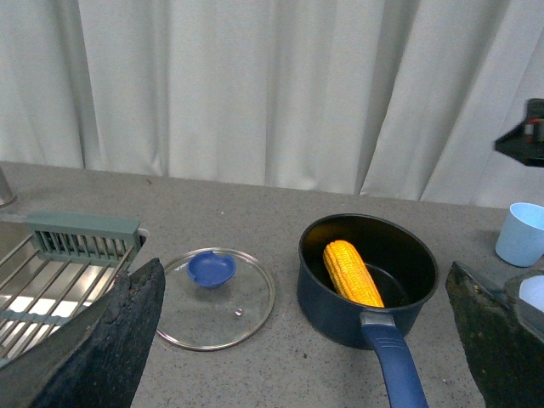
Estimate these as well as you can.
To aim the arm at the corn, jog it 0.092 metres right and 0.224 metres down.
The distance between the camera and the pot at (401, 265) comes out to 0.476 metres.
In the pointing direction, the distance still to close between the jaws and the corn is 0.247 metres.
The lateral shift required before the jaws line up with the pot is 0.173 metres right.
